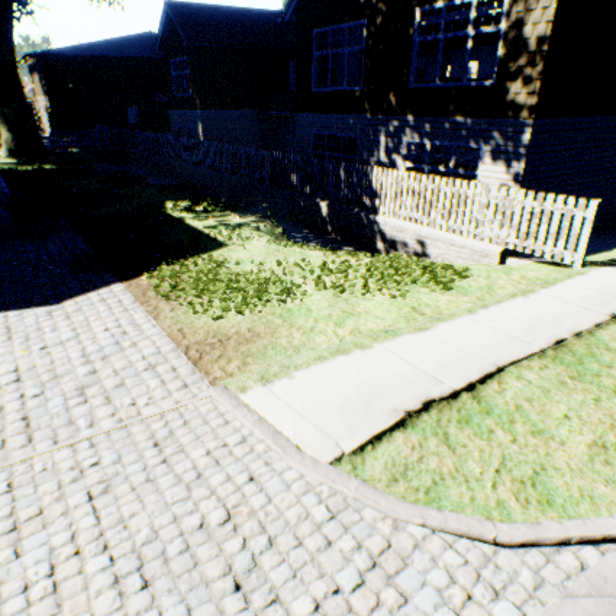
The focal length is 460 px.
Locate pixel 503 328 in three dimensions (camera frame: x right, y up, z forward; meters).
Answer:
(2.66, -0.27, 6.64)

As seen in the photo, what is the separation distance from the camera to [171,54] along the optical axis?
27849 mm

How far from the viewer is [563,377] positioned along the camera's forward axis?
551 cm

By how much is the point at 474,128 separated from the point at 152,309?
33.5 ft

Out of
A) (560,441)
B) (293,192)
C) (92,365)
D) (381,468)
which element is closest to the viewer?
(381,468)

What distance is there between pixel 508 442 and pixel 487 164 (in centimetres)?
1023

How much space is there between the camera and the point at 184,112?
2818 centimetres

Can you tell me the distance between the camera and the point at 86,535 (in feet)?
11.0

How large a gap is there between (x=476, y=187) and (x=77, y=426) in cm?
934

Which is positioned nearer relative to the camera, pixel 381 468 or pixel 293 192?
pixel 381 468

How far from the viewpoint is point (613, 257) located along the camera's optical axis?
987 centimetres

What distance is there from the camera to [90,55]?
41032mm

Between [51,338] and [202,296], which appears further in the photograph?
[202,296]

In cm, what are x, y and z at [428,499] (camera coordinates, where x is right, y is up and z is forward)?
(94, -151, 379)

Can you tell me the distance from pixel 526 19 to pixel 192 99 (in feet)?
67.6

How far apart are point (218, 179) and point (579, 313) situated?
16.8 meters

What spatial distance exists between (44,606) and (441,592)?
2570 millimetres

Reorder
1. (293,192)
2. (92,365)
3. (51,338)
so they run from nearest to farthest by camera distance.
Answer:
1. (92,365)
2. (51,338)
3. (293,192)

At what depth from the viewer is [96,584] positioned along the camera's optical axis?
301 cm

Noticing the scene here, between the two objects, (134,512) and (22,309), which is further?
(22,309)

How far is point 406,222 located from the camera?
40.4 ft

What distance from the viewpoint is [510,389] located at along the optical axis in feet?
17.3

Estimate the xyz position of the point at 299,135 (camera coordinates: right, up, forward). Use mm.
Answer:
(-422, 7199, 19238)
